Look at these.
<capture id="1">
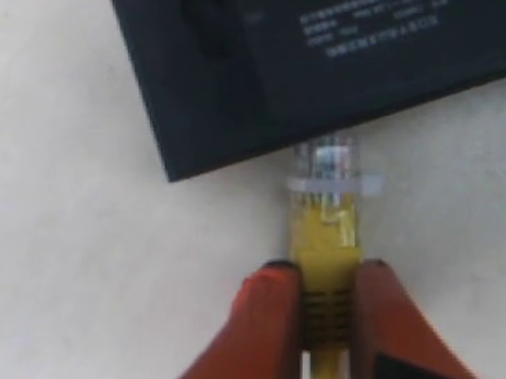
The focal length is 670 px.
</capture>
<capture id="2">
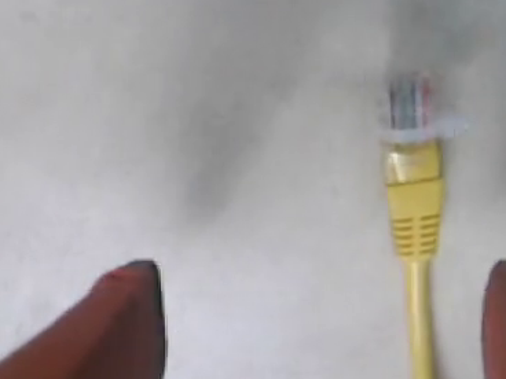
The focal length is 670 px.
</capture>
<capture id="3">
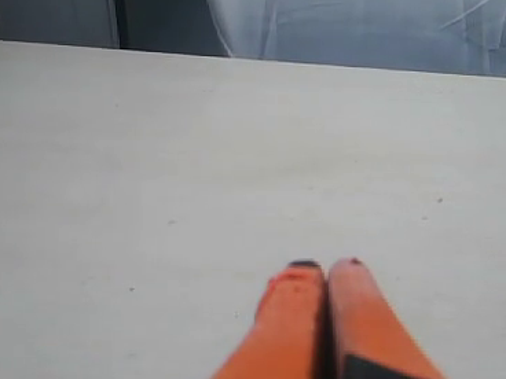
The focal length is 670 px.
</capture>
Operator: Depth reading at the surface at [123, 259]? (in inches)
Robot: 16.9in
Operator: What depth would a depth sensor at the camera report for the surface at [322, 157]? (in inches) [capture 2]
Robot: 5.5in
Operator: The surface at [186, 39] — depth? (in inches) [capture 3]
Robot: 42.1in
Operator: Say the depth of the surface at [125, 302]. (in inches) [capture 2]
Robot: 4.0in
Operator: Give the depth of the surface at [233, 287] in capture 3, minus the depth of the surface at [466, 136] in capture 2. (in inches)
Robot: 10.7in
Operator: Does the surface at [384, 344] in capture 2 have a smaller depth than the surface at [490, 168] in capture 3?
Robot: yes
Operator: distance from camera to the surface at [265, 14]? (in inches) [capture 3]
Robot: 29.1in
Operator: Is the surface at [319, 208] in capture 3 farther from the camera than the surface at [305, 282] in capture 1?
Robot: yes
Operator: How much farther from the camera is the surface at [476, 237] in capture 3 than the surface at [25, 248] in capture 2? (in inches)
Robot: 11.8in
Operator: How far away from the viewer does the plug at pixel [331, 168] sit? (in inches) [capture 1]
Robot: 4.6in
